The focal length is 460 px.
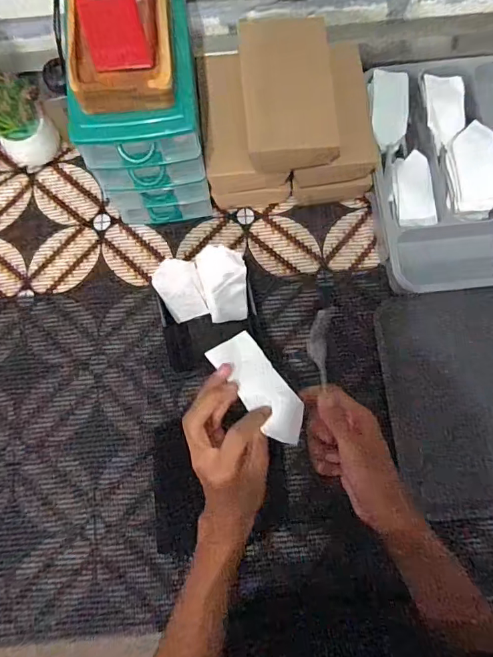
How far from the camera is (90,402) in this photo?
0.62 meters

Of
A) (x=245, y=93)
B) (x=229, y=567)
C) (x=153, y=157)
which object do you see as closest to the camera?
(x=229, y=567)

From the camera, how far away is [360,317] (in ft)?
2.08

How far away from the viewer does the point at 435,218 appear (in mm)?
638

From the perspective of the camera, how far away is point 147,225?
68.0 cm

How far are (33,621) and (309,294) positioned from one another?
1.751ft

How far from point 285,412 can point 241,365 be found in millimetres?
58

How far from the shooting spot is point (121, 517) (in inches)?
23.00

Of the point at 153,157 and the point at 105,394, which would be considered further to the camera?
the point at 105,394

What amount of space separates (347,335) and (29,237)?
0.48 m

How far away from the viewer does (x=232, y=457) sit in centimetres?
38.1

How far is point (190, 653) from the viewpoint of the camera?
41.2 cm

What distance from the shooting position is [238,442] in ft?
1.24

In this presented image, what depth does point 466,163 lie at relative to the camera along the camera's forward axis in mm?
629

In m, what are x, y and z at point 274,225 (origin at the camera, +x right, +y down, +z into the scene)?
(0.041, -0.150, 0.673)

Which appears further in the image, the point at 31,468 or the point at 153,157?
the point at 31,468

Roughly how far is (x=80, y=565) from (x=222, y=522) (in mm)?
254

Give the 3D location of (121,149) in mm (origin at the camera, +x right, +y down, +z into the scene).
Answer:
(-133, -191, 497)

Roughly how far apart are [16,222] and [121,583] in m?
0.52

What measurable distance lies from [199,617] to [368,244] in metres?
0.50

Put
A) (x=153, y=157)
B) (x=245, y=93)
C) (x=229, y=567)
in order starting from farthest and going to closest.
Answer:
1. (x=245, y=93)
2. (x=153, y=157)
3. (x=229, y=567)

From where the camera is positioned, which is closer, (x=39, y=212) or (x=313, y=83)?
(x=313, y=83)

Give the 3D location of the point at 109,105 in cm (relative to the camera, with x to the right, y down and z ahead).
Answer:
(-13.6, -22.1, 45.9)
